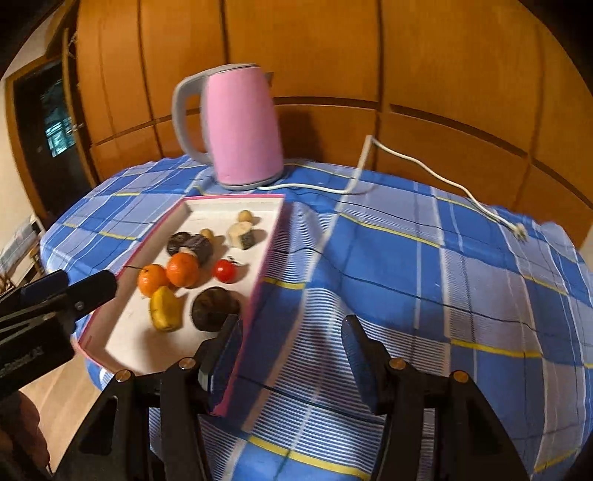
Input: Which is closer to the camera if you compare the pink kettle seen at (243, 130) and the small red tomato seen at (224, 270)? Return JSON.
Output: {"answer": "small red tomato"}
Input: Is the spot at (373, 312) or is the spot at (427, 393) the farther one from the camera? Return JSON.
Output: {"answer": "spot at (373, 312)"}
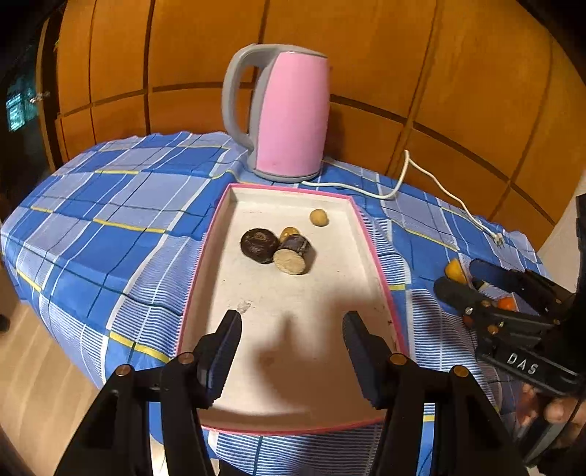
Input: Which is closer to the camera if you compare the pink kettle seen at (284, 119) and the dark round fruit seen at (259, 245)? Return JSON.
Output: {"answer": "dark round fruit"}
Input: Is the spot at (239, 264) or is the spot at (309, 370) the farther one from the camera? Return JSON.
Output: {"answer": "spot at (239, 264)"}
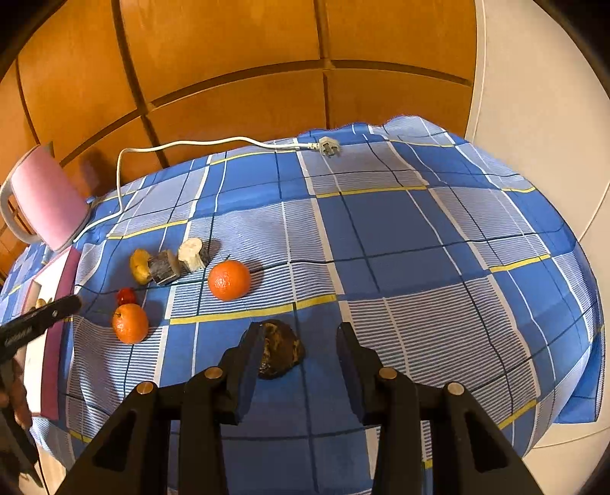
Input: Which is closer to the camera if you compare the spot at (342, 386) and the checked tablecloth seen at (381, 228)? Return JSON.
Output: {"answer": "spot at (342, 386)"}
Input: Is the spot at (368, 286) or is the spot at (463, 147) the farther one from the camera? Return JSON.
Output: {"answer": "spot at (463, 147)"}
